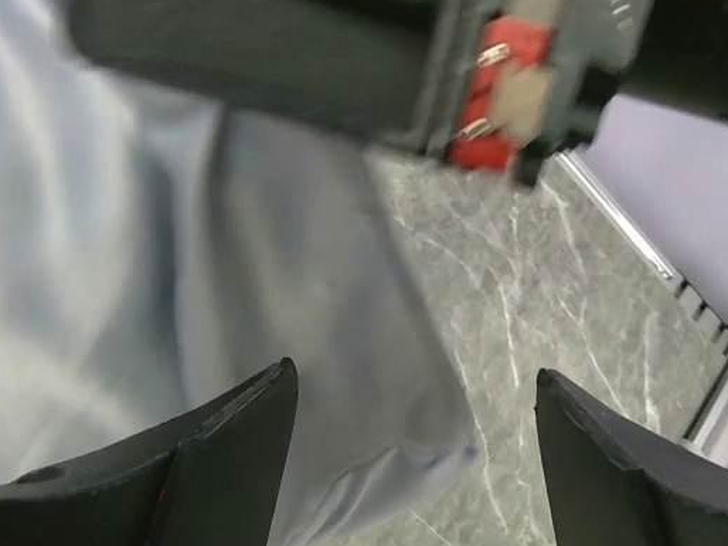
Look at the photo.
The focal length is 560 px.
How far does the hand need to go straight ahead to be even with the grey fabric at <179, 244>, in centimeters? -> approx. 17.1 centimeters
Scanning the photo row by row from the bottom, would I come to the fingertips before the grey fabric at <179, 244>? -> yes
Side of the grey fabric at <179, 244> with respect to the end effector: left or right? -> left
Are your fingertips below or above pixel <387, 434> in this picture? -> above
